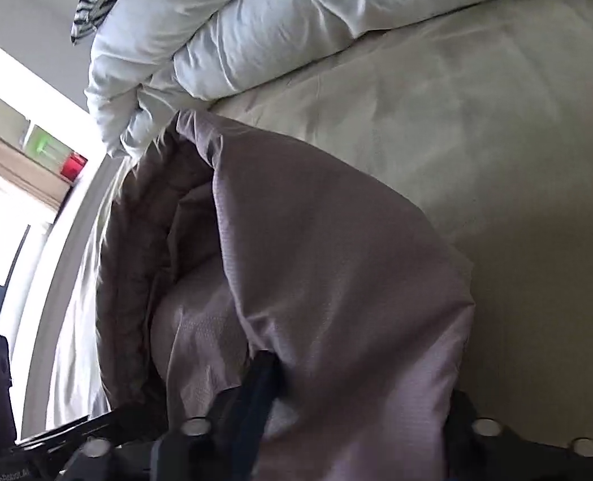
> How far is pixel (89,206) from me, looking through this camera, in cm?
122 centimetres
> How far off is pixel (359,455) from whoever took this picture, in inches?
3 inches
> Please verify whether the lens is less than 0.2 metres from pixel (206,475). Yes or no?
Yes
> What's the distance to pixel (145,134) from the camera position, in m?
0.49 metres
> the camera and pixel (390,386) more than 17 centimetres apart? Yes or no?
No
